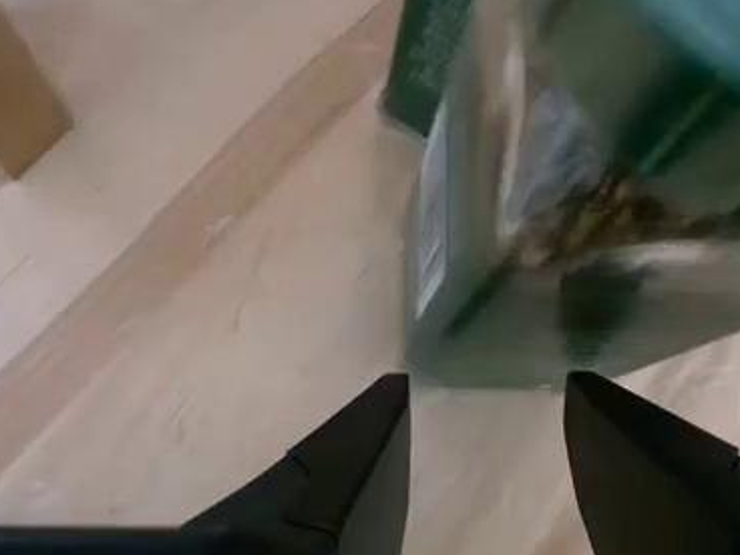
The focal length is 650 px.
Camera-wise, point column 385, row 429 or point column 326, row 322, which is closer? point column 385, row 429
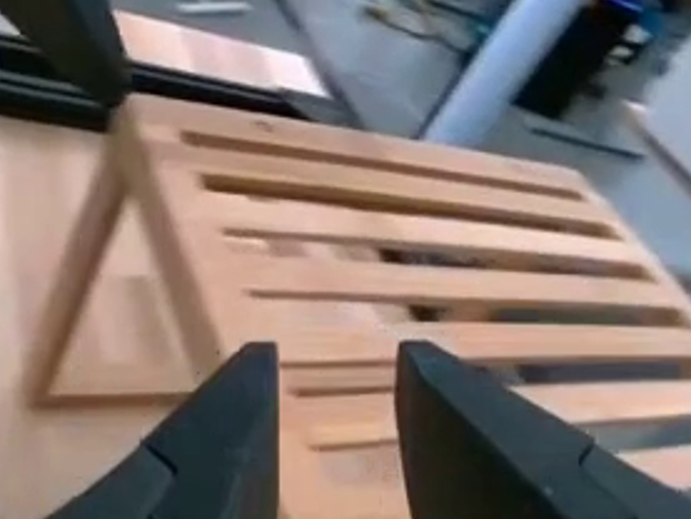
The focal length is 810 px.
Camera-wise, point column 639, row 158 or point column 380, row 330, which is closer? point column 380, row 330
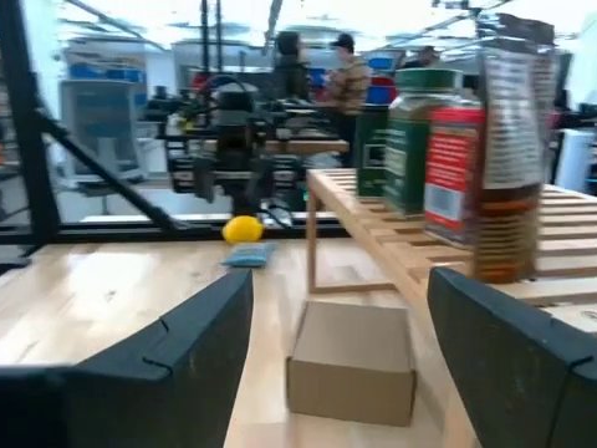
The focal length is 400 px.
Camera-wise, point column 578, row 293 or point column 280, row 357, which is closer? point column 578, row 293
